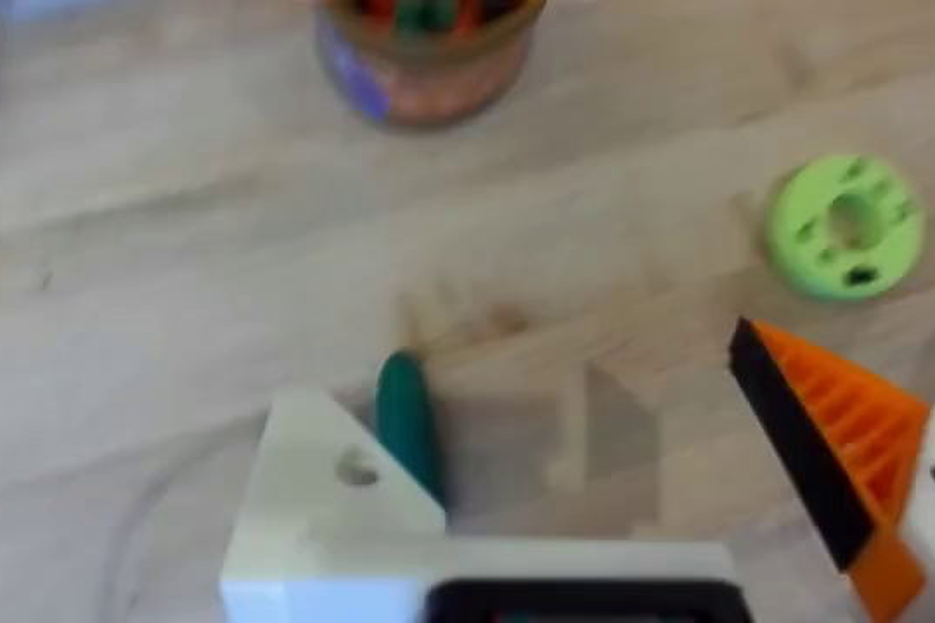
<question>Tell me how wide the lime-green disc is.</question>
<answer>roughly 9.2 cm</answer>
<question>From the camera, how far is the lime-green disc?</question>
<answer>Depth: 40.7 cm.</answer>
